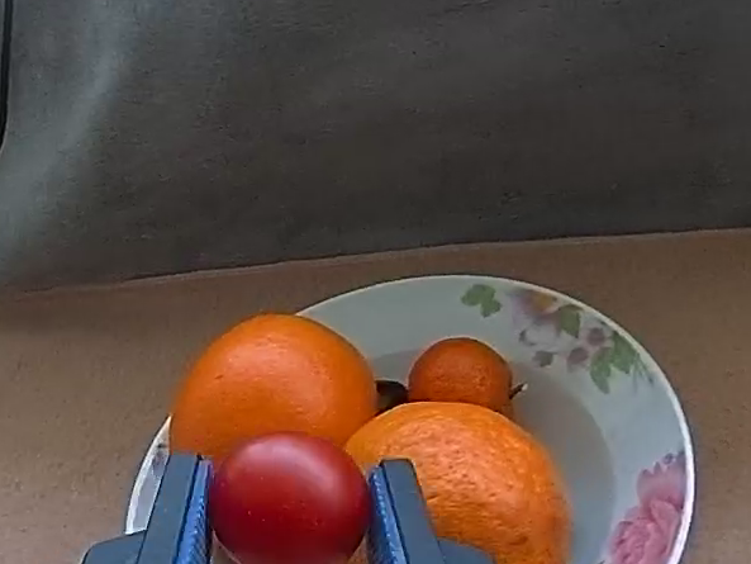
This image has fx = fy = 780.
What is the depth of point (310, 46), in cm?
27.1
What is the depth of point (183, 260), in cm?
35.9
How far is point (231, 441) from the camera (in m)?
0.220
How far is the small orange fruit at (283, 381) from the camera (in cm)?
23.6
